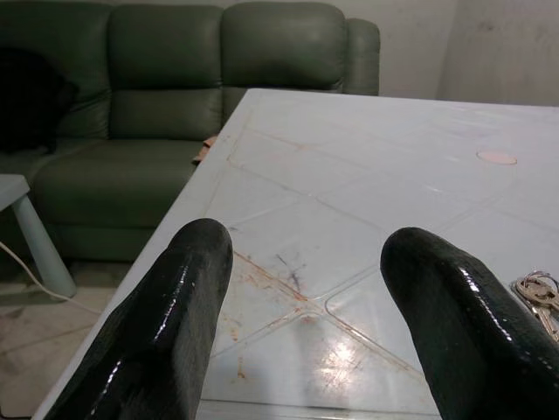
Query: Checking: how far is point (338, 175) from my camera right now?
[A] 16.2 inches
[B] 7.4 inches
[C] 10.9 inches
Result: [A]
Query: Point (18, 178) — depth?
[A] 24.8 inches
[B] 90.9 inches
[C] 38.2 inches
[D] 59.0 inches
Result: [C]
Query: Depth reading at point (253, 394)?
[A] 6.8 inches
[B] 13.8 inches
Result: [A]
Query: Depth-wise, which is further back, point (337, 290) or point (538, 39)?
[A] point (538, 39)
[B] point (337, 290)
Result: [A]
